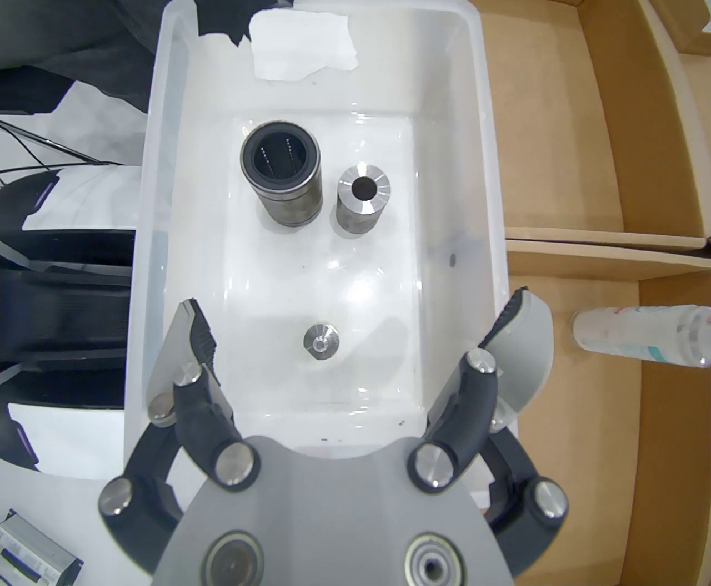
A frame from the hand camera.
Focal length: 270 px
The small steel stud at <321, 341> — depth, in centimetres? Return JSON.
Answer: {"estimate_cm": 17.9}
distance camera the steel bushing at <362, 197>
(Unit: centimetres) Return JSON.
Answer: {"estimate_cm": 19.5}
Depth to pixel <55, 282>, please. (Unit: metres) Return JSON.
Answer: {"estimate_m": 0.456}
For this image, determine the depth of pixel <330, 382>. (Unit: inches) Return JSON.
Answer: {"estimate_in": 8.9}
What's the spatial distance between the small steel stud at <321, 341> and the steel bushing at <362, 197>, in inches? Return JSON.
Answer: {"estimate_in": 4.2}
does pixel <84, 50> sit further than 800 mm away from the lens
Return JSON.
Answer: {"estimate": false}
